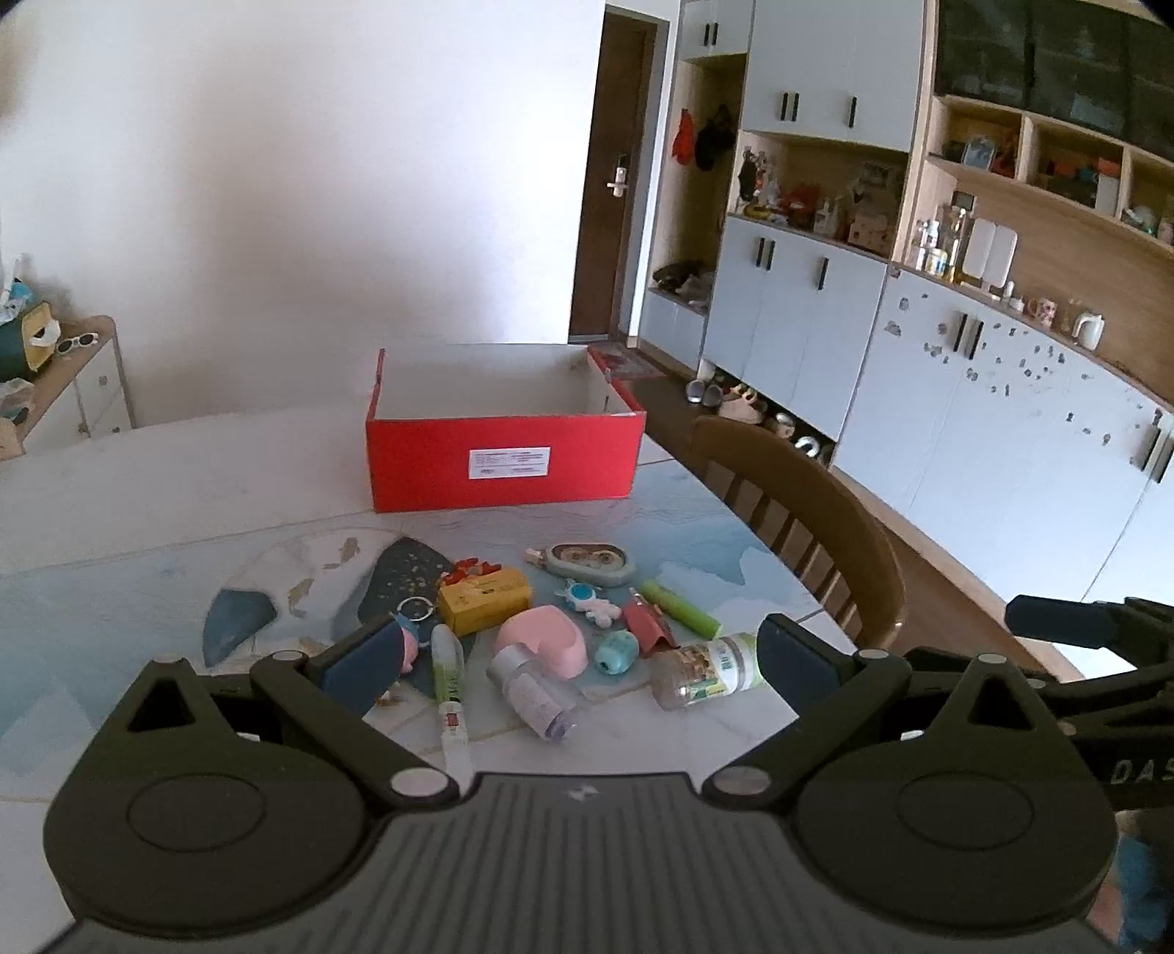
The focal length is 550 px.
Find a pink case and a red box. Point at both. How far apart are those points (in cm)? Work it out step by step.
Pink case: at (544, 630), depth ~ 41.5 cm
Red box: at (467, 425), depth ~ 51.1 cm
Offset across the image ~ 18.7 cm
Depth offset = 51.1 - 41.5 = 9.6 cm
Distance = sqrt(offset across the image**2 + depth offset**2) = sqrt(18.7**2 + 9.6**2) = 21.0 cm
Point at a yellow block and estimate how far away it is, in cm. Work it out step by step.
Location: (475, 604)
Edges: (441, 614), (530, 587)
Size in pixels = sqrt((530 - 441)**2 + (614 - 587)**2) = 93 px
Actual size ~ 7.6 cm
Depth = focal length * actual size / size in pixels = 550 * 7.6 / 93 = 44.9 cm
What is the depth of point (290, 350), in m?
1.255
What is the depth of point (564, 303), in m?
1.544
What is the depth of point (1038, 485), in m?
1.351
